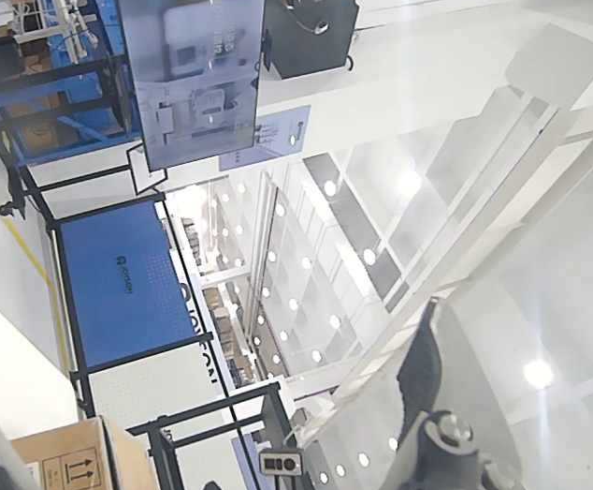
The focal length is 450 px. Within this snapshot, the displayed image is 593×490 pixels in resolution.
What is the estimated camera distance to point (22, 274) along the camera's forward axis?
268.1 cm

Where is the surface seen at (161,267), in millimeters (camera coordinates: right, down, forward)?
(-1126, 183, 3653)

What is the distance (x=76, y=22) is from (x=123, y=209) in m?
1.66

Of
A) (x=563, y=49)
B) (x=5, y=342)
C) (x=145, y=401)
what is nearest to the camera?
(x=5, y=342)

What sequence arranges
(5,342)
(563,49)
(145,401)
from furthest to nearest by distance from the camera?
(563,49), (145,401), (5,342)

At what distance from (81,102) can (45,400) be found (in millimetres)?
2393

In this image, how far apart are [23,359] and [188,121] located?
8.409 ft

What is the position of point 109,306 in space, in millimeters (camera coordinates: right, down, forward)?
(-1506, 495, 3437)

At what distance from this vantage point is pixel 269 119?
12.396ft

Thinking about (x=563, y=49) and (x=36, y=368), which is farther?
(x=563, y=49)

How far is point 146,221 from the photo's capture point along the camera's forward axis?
383.6cm

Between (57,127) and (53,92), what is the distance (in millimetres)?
425

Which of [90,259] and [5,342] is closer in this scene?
[5,342]

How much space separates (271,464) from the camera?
63.7 cm

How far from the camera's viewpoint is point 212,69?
278.1 centimetres

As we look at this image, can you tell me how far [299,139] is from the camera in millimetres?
4139

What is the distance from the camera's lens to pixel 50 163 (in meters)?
3.17

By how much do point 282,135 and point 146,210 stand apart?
135.3cm

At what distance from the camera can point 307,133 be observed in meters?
4.13

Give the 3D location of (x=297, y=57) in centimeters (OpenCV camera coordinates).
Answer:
(0.3, -146.0, 367.7)

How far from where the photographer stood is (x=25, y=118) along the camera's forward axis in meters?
2.52

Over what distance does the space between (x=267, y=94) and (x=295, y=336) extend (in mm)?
4629
